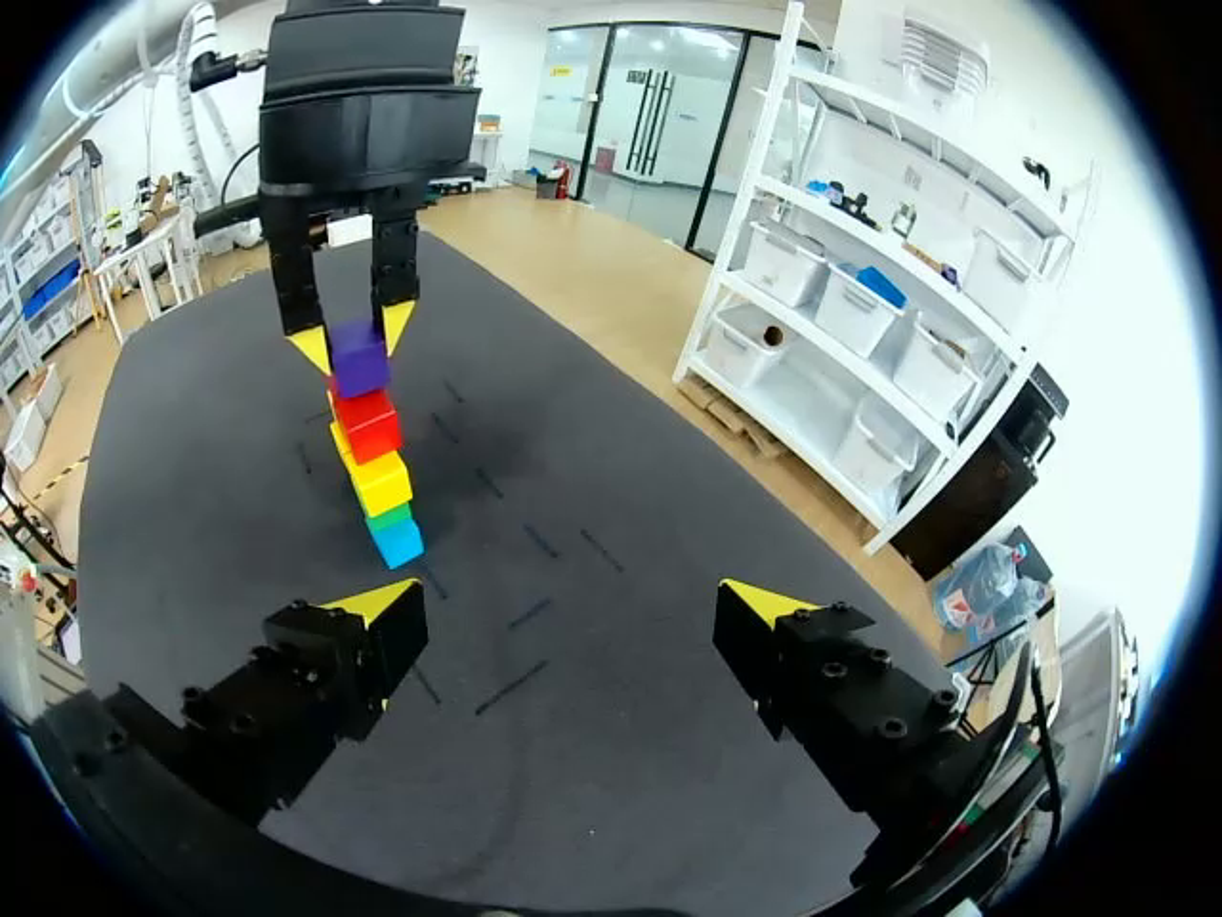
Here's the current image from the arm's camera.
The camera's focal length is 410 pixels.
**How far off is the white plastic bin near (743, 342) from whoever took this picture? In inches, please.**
55.7

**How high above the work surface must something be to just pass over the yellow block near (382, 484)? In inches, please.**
3.5

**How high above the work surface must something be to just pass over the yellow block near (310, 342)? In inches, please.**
6.5

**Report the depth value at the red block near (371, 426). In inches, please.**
7.7

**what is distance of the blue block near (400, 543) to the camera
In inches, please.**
9.7

